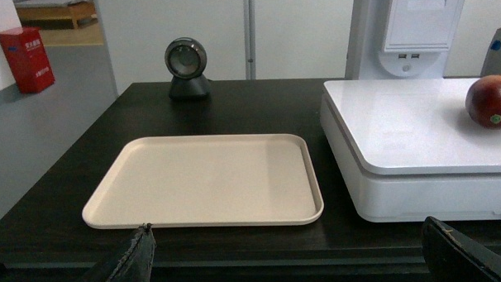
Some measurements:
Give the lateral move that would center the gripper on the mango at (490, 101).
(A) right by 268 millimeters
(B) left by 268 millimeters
A
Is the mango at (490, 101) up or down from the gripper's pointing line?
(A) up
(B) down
B
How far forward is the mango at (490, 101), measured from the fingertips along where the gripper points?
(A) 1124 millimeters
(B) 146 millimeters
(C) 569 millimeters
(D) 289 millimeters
D
